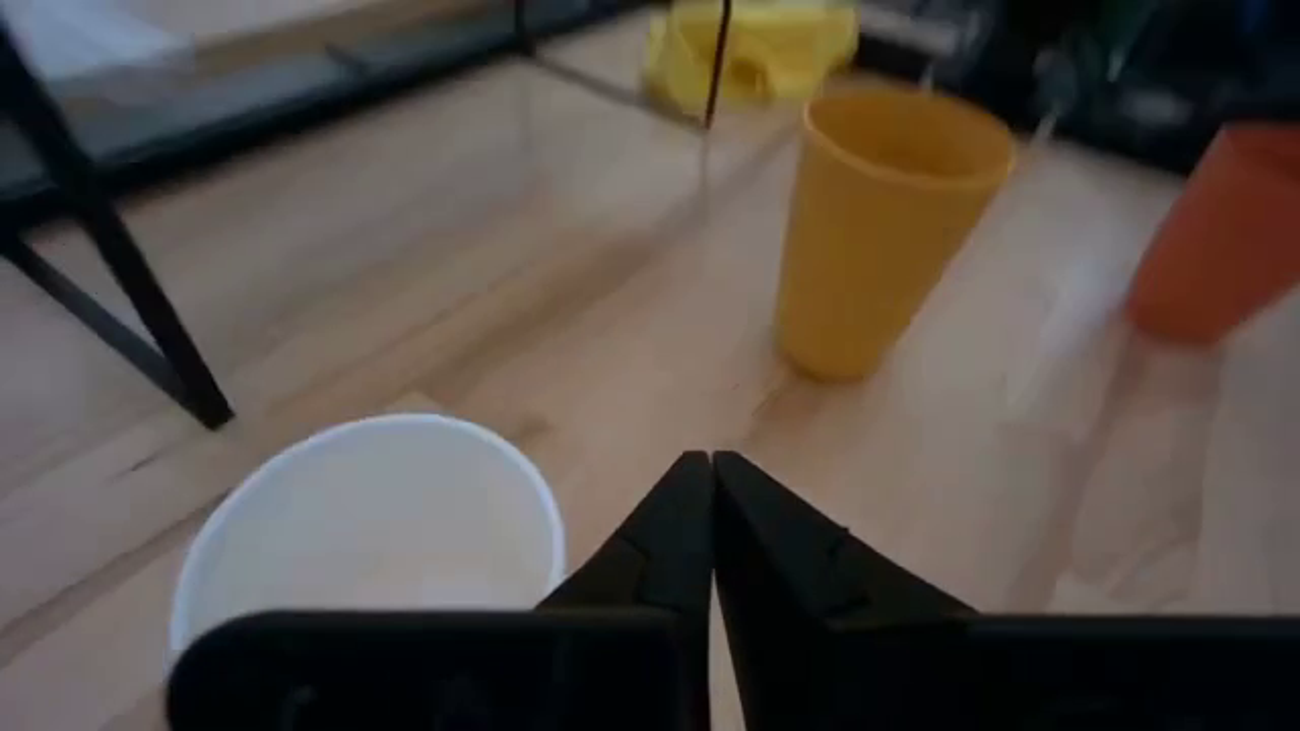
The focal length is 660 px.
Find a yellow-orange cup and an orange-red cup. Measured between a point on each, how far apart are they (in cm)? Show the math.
Yellow-orange cup: pixel (908, 155), depth ~ 30.2 cm
Orange-red cup: pixel (1221, 262), depth ~ 34.5 cm
Difference across the image ~ 18.8 cm
Depth difference = 34.5 - 30.2 = 4.3 cm
Total distance = sqrt(difference across the image**2 + depth difference**2) = sqrt(18.8**2 + 4.3**2) = 19.3 cm
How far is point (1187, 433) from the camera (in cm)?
33.9
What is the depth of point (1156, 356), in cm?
38.0
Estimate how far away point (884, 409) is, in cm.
33.2
